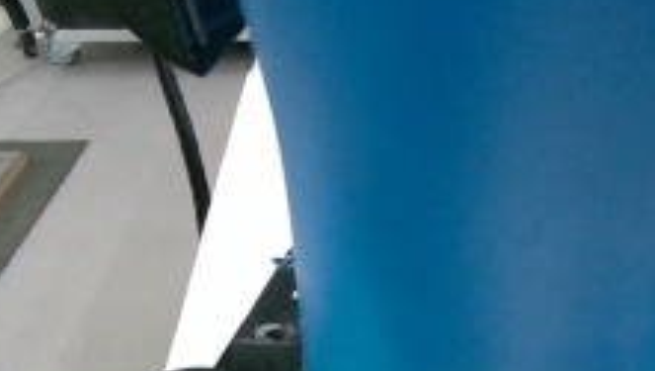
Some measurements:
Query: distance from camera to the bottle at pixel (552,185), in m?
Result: about 0.04 meters
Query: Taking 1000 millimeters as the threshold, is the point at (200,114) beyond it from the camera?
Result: yes
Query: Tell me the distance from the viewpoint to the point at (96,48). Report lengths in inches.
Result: about 87 inches
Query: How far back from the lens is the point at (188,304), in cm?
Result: about 30 centimeters
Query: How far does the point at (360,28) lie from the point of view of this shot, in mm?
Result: about 43 millimeters
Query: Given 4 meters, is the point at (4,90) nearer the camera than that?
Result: yes
